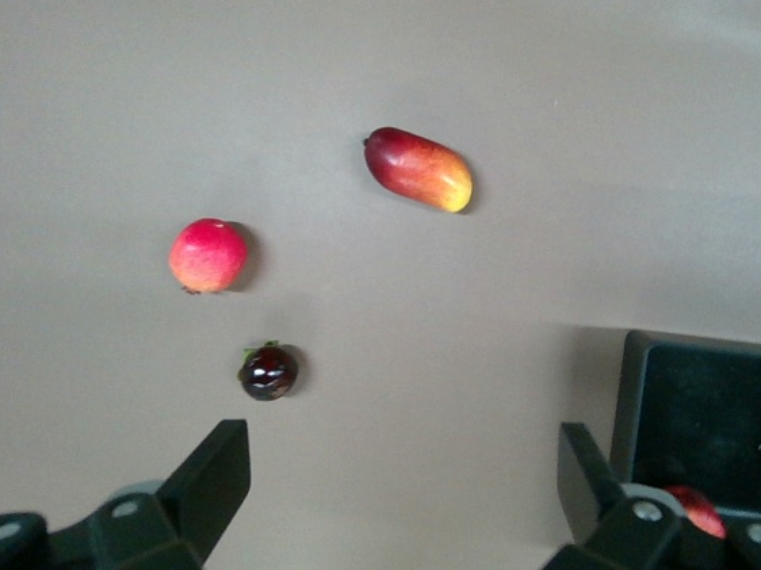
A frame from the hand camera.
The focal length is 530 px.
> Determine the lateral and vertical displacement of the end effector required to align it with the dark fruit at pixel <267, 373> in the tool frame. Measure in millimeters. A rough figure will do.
171 mm left / 103 mm down
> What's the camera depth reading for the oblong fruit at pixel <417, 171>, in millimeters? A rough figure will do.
523 mm
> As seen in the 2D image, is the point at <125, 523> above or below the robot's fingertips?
below
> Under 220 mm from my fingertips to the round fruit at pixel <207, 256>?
no
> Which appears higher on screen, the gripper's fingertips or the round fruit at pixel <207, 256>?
the round fruit at pixel <207, 256>
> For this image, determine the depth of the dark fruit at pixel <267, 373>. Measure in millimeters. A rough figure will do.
559 mm
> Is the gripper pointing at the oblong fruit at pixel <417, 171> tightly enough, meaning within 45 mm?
no
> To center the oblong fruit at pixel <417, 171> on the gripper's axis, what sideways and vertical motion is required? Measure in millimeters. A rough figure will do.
9 mm left / 109 mm up
